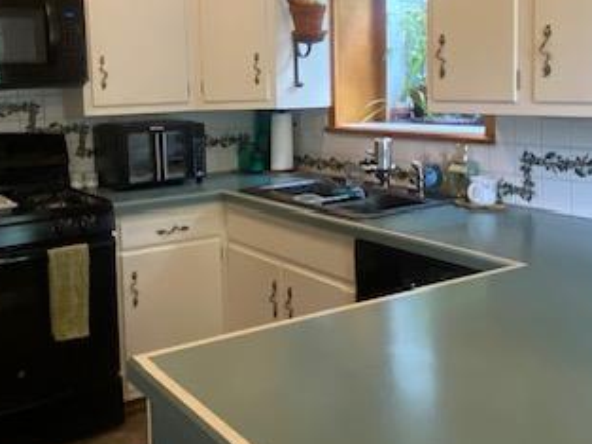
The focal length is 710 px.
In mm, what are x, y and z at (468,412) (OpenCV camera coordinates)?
(239, 262, 1038)

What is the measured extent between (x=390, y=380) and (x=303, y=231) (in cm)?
150

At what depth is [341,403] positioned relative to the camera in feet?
3.51

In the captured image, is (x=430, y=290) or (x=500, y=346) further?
(x=430, y=290)

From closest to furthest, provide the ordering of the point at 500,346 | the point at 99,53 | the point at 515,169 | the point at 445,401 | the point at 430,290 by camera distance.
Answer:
the point at 445,401
the point at 500,346
the point at 430,290
the point at 515,169
the point at 99,53

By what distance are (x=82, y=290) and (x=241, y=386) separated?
173 cm

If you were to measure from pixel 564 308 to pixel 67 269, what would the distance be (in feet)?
5.96

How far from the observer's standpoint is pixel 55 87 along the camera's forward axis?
3.03 m

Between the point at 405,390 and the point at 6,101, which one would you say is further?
the point at 6,101

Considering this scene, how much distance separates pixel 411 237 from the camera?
6.92 feet

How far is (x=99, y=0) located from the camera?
2.95m

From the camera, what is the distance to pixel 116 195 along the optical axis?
3.03m

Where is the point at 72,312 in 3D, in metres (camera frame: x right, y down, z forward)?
(-0.84, 0.33, 2.70)

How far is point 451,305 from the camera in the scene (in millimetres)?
1490

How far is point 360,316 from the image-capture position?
56.2 inches

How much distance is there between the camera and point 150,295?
10.0 feet

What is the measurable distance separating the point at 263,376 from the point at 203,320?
2097mm

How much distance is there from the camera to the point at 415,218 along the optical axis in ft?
7.78

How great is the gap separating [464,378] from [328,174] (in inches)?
91.2

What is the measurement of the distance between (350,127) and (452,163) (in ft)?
2.47

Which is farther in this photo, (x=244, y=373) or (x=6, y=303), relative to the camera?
(x=6, y=303)

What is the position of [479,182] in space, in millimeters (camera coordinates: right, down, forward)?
(637, -143, 2489)

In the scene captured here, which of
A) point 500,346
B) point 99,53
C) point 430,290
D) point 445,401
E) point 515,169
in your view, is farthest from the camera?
point 99,53
